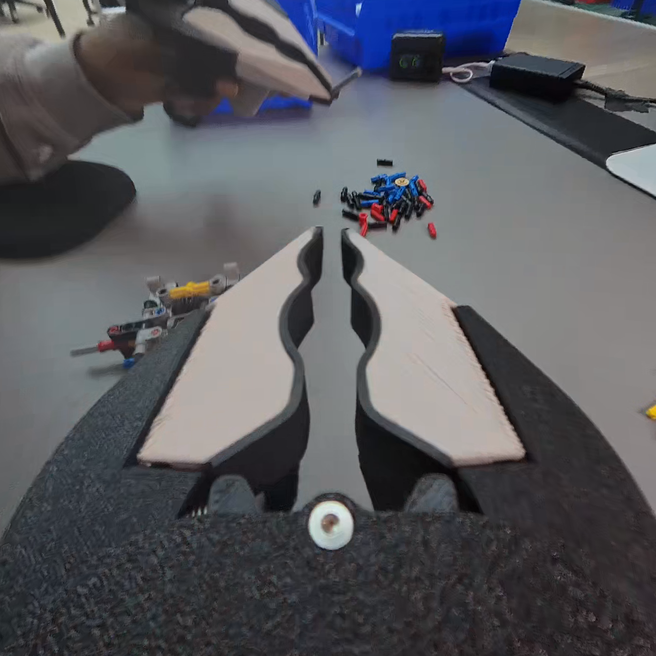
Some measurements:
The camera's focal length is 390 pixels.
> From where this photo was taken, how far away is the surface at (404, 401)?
About 7.5 cm.
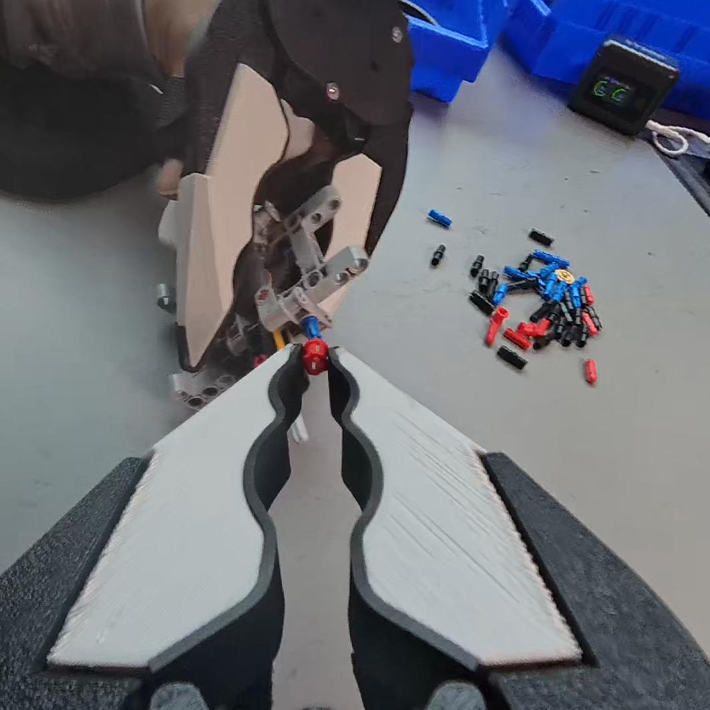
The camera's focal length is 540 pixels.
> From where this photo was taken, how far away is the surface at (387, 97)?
About 22.6 cm.
